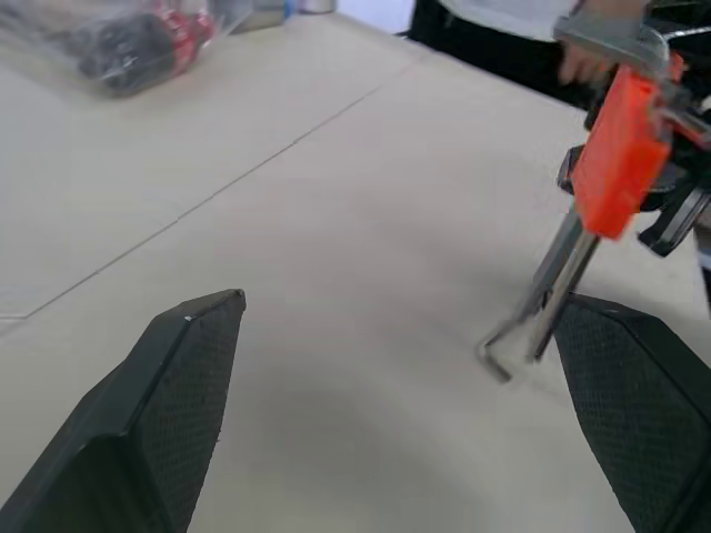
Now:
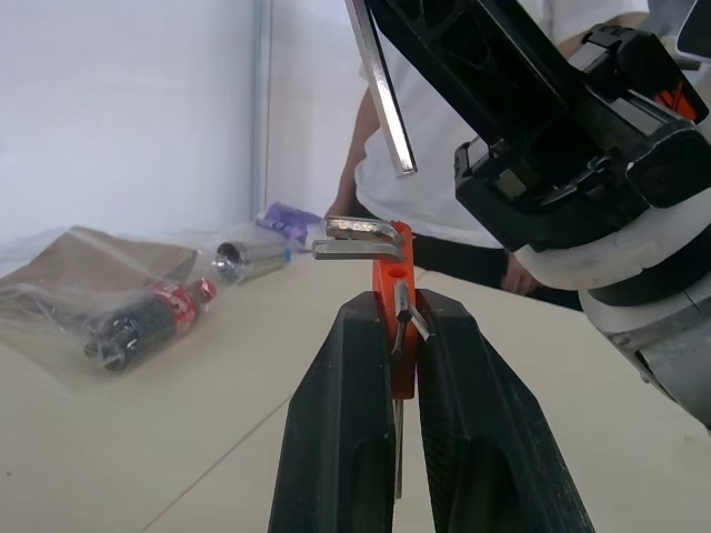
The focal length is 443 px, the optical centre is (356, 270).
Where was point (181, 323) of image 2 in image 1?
[181, 54]
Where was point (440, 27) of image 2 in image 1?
moved
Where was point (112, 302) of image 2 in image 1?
[102, 14]
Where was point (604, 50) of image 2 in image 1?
on the gripper
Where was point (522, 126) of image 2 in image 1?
moved
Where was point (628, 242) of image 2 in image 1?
out of view
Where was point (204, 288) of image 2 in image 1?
[202, 22]
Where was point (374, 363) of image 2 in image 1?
on the gripper
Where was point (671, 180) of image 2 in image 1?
out of view
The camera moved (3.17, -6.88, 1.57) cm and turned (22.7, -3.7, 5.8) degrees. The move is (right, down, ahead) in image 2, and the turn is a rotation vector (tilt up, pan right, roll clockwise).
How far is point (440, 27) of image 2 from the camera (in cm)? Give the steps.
Same point in image 1: it moved, so can't triangulate
Depth ≈ 10.7 cm
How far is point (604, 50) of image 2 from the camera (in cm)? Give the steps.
Same point in image 1: it moves with the camera, so can't triangulate
Depth ≈ 11.5 cm
